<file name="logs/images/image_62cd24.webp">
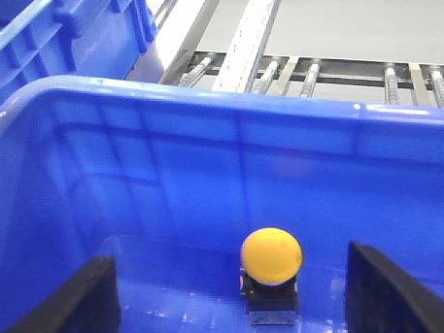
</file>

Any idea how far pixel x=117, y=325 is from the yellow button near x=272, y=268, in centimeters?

18.4 cm.

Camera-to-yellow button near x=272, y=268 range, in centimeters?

28.8 cm.

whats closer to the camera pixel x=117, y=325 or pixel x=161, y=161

Pixel x=117, y=325.

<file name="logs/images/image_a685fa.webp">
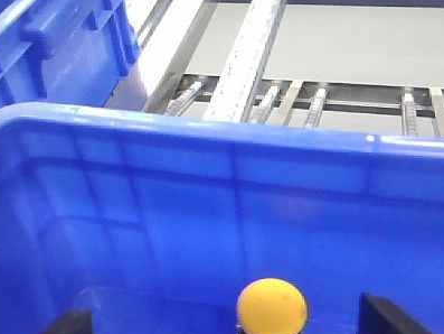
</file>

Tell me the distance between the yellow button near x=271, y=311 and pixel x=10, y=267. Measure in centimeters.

15.4 cm.

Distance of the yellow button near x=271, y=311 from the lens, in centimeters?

28.7 cm.

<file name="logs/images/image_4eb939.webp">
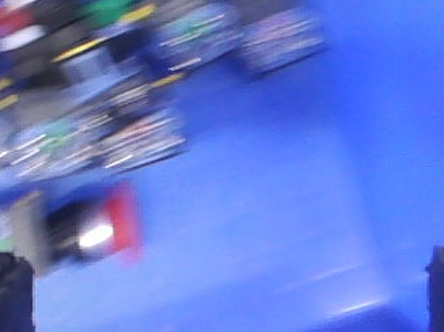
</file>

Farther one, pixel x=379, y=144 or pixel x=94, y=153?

Pixel x=379, y=144.

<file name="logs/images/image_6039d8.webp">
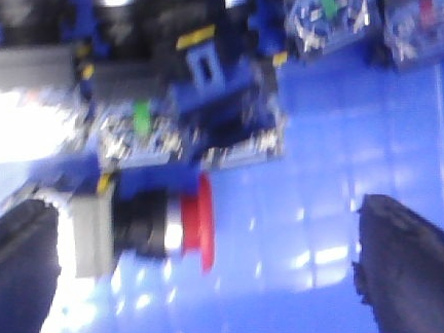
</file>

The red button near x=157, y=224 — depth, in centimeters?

18.8 cm.

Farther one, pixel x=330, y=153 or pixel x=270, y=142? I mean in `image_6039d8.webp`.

Pixel x=330, y=153.

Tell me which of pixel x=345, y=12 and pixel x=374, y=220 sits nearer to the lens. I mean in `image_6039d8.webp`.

Pixel x=374, y=220.

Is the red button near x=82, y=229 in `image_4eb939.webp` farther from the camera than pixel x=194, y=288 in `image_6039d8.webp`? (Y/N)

Y.

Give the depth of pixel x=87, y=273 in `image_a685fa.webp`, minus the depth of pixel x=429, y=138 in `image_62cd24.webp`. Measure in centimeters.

13.6 cm.

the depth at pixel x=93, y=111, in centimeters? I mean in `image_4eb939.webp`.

27.3 cm.

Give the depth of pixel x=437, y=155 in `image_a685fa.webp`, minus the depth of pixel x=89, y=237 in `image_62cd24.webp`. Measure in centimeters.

-13.0 cm.

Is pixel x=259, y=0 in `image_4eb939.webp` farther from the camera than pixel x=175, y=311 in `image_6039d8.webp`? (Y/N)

Y.

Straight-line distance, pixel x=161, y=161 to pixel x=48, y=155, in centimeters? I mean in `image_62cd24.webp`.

7.4 cm.

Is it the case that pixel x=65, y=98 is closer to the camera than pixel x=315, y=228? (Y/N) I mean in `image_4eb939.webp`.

Y.

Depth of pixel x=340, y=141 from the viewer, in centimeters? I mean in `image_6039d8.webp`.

23.4 cm.

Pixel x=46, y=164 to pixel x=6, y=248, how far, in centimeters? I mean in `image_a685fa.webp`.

5.2 cm.

